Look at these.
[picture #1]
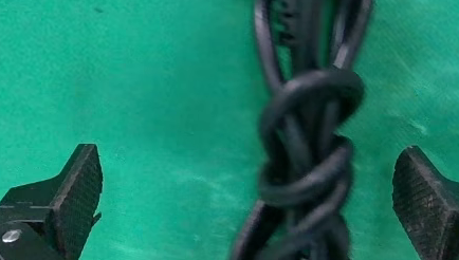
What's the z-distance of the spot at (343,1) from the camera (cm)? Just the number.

13.7

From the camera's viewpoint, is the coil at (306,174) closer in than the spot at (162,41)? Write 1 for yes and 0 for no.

1

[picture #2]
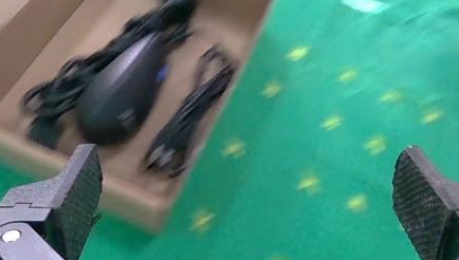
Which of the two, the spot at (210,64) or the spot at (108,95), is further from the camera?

spot at (210,64)

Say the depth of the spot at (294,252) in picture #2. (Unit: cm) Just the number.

32.7

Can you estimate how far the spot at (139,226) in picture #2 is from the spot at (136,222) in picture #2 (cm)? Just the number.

0.6

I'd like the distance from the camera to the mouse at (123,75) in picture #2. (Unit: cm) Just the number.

32.6

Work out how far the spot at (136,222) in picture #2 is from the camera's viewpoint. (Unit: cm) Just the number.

31.3

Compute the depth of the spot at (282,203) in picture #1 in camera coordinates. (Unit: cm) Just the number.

12.8

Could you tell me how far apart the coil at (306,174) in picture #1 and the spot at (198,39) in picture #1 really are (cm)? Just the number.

6.7

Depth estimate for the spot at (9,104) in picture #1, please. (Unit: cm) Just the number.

17.6

